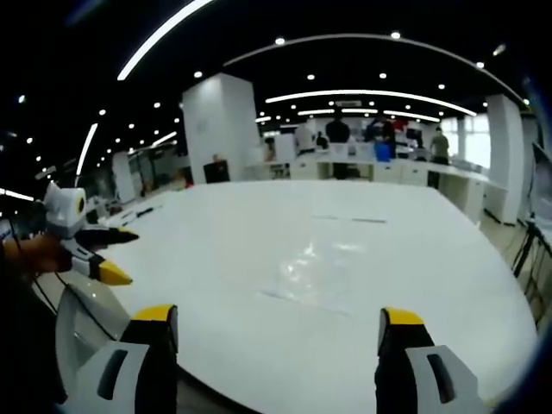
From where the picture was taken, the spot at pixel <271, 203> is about 0.835 metres away.
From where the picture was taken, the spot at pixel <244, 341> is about 0.231 metres away.
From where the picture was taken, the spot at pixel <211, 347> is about 0.218 metres away.
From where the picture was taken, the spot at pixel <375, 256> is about 0.381 metres away.
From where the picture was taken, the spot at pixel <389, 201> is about 0.712 metres away.
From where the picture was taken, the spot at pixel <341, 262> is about 0.385 metres away.
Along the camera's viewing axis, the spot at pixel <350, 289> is 0.307 metres out.
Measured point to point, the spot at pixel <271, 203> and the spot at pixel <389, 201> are 0.549 metres apart.
